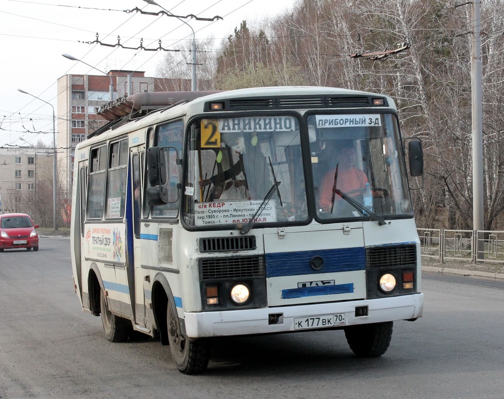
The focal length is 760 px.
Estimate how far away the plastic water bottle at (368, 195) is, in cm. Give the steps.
Endpoints: (368, 182), (370, 211)
True size ≈ 26.2 cm
Apparent size = √((370 - 368)² + (211 - 182)²) = 29 px
Distance from the camera = focal length · true size / apparent size = 760 · 26.2 / 29 = 686.6 cm
